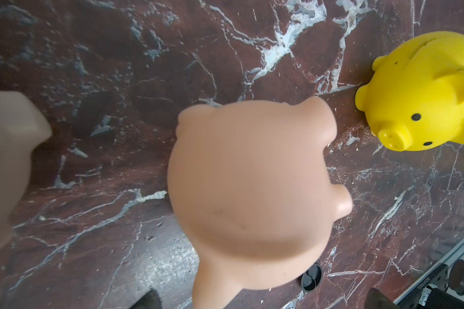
If you faced the camera, which of your ears, left or right, would be nearer to the peach rounded plastic piggy bank at (21, 129)?
right
If the two objects were actually the same size, which would look smaller in the image, the peach rounded plastic piggy bank at (21, 129) or the yellow piggy bank at (419, 97)?
the yellow piggy bank
Looking at this photo, which side of the yellow piggy bank at (419, 97) holds the peach rounded plastic piggy bank at (21, 129), left or right?
left
Lowering the maximum range of a depth filter until one of the yellow piggy bank at (419, 97) or the peach rounded plastic piggy bank at (21, 129) is dropped, which goes first?
the yellow piggy bank
